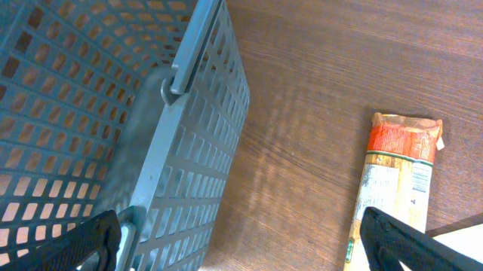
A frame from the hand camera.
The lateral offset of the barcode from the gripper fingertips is 24.4 cm right.
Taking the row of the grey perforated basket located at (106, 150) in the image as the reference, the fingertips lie below it.
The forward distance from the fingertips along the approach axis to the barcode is 20.6 cm.
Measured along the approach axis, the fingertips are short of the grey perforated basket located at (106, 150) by 32.1 cm.
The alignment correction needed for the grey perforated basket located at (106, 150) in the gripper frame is 25.0 cm left and 14.9 cm down.
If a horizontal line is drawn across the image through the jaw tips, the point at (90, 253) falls below it.
